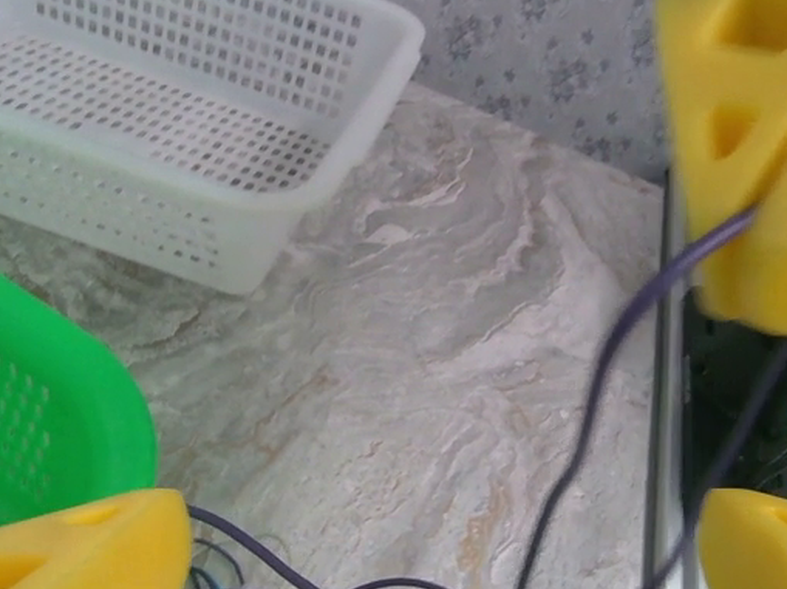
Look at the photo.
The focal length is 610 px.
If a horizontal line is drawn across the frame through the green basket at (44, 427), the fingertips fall below it.
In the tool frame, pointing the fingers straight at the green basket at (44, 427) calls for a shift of 137 millimetres left and 59 millimetres down.
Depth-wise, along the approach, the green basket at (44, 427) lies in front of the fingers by 97 millimetres.
